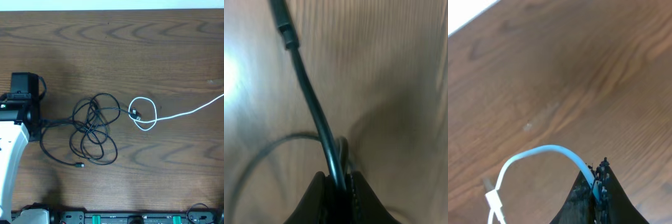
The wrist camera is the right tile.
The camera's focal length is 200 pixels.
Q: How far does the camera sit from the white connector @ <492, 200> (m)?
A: 0.380 m.
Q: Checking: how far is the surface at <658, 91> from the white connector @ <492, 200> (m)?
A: 0.356 m.
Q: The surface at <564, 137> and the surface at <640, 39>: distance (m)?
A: 0.239 m.
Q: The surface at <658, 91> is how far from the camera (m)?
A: 0.342 m.
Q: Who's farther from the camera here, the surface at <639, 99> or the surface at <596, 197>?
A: The surface at <639, 99>.
